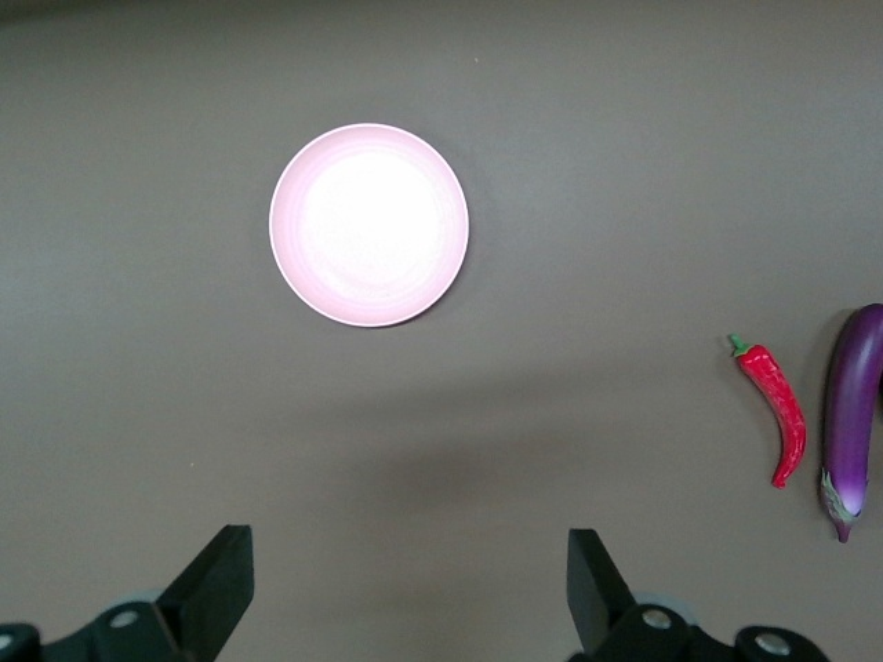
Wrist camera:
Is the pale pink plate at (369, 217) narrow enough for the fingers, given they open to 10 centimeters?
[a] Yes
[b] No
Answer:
[b] No
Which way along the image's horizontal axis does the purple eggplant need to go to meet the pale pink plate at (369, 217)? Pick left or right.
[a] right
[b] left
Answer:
[b] left
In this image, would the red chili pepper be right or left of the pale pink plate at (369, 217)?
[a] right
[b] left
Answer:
[a] right
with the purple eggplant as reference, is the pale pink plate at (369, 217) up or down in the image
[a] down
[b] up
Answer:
[b] up
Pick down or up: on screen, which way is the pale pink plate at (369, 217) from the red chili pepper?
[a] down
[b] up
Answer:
[b] up
